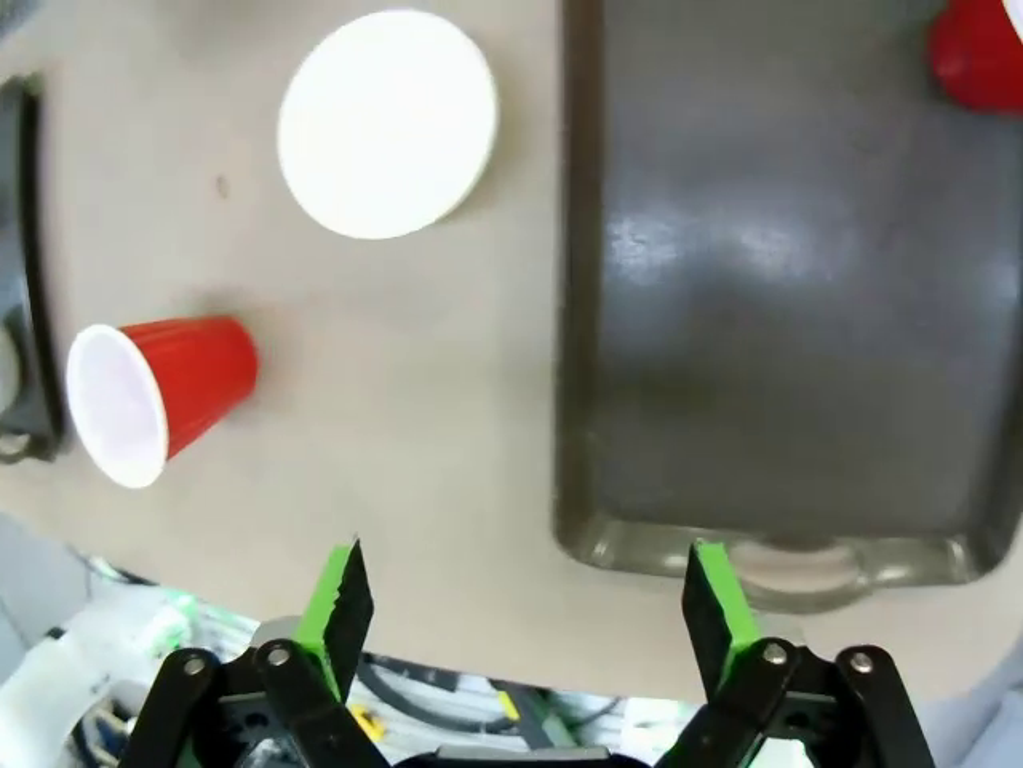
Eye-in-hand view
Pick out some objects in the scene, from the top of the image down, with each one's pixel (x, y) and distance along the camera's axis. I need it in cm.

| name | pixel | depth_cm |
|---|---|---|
| white round lid | [389, 124] | 24.8 |
| dark metal baking tray | [793, 306] | 26.8 |
| red plastic cup | [139, 396] | 27.4 |

